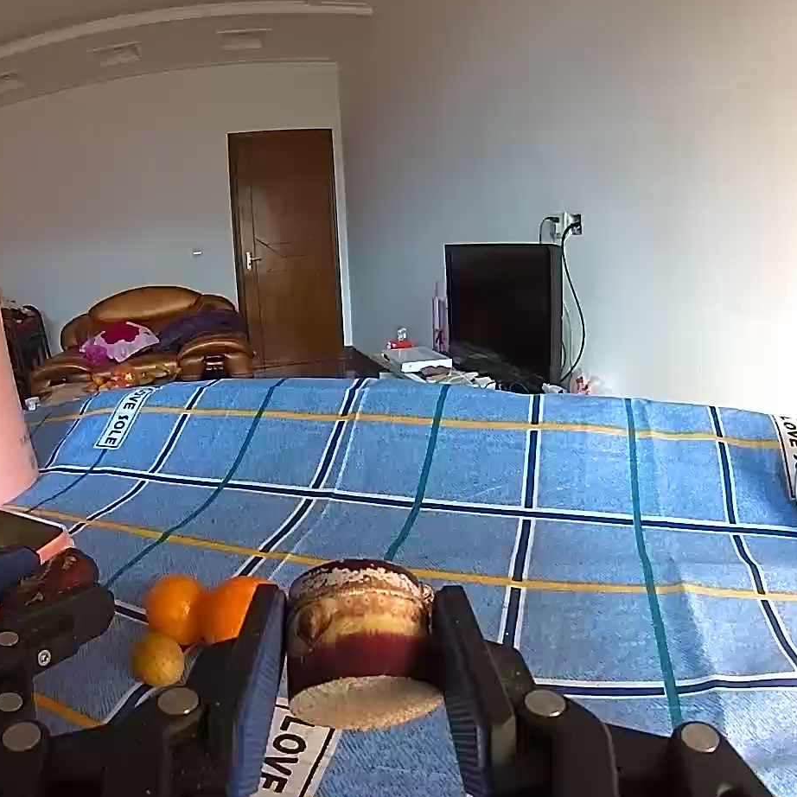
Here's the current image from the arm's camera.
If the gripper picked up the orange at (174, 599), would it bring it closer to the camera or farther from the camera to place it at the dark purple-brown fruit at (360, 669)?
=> Closer.
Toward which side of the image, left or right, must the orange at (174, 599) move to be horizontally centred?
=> Right.
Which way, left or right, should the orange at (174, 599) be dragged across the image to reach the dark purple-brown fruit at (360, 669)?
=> Right.
